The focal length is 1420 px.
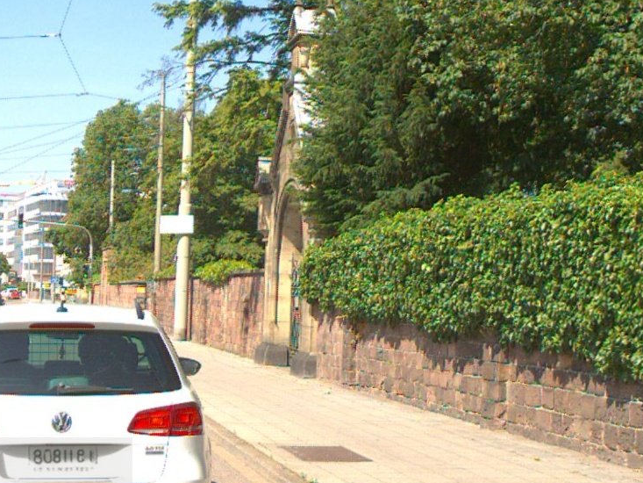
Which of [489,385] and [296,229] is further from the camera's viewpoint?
[296,229]

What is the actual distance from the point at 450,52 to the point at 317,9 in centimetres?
799

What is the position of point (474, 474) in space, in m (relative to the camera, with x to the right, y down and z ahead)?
(1.20, 1.75, 11.30)

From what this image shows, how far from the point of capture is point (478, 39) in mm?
19908

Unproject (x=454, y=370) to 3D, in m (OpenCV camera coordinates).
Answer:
(1.62, 1.50, 17.56)

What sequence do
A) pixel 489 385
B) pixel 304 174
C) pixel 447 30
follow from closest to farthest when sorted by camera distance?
pixel 489 385 → pixel 447 30 → pixel 304 174

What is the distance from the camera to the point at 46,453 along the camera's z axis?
692 centimetres

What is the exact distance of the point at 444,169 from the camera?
24.5 meters

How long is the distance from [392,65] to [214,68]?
8.54 m

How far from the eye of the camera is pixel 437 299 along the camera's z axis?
1712cm

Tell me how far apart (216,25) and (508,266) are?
16053 millimetres

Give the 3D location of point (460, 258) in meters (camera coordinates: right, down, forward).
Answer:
(1.55, 0.19, 16.29)

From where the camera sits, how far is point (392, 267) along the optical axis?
1913 centimetres

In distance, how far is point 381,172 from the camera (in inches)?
911

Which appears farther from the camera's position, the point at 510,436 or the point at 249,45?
the point at 249,45

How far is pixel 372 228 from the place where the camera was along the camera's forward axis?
2064cm

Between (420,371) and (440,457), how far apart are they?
609cm

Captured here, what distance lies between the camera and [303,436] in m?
14.2

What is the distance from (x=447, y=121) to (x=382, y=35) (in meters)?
1.93

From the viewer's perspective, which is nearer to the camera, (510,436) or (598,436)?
(598,436)

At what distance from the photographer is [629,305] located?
40.4 ft

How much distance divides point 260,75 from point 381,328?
8.78m

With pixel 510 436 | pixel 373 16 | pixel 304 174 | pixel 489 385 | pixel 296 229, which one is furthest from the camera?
pixel 296 229
